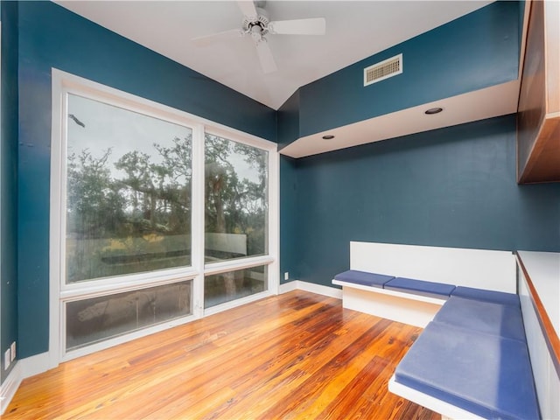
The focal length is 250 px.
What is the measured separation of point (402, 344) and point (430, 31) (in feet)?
9.96

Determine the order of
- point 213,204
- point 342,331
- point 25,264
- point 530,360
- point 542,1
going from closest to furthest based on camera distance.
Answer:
1. point 542,1
2. point 530,360
3. point 25,264
4. point 342,331
5. point 213,204

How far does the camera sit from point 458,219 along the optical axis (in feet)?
9.52

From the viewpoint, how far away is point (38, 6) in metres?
2.05

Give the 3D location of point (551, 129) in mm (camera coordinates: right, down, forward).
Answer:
(1156, -344, 1061)

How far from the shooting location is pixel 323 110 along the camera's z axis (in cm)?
321

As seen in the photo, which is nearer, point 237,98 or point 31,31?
point 31,31

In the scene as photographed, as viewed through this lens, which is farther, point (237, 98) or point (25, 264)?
point (237, 98)

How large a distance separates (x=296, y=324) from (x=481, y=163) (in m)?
2.77

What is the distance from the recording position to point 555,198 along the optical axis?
2.38 metres

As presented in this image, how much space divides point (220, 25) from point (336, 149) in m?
2.32

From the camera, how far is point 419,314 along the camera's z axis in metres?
2.81

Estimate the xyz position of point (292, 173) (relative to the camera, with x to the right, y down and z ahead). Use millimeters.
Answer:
(230, -657, 4512)

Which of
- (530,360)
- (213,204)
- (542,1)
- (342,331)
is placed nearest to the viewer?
(542,1)

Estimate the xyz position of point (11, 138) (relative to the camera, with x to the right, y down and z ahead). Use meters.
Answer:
(-1.99, -0.53, 1.85)

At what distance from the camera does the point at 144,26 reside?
240 cm

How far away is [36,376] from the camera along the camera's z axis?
1961 millimetres

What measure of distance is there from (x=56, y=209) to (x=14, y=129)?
0.66 metres

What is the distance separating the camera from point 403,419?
1552 mm

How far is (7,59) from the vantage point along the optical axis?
1.80 m

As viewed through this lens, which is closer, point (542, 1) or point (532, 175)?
point (542, 1)

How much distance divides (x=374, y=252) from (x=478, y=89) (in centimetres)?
215

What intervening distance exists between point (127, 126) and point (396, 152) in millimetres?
3283
